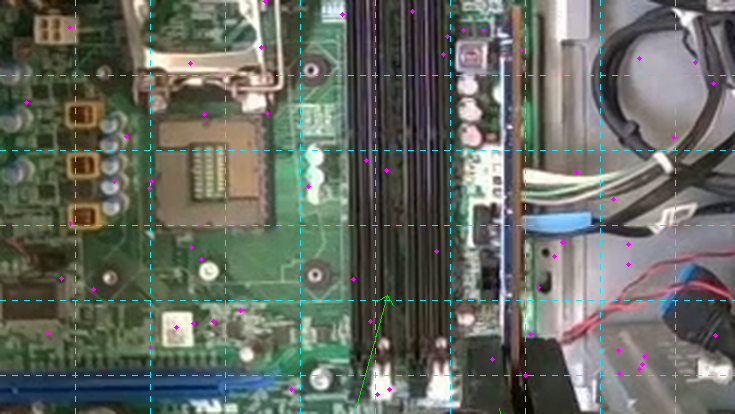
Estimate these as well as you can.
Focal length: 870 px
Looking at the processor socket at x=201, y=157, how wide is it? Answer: 1.6 inches
